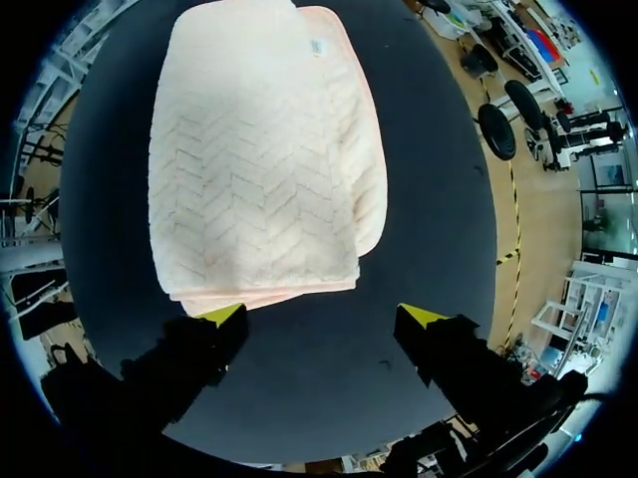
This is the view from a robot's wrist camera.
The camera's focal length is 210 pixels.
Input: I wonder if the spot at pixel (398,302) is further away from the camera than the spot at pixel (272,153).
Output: yes
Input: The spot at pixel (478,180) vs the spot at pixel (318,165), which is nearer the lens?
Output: the spot at pixel (318,165)
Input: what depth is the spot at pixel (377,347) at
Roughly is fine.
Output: 20 centimetres
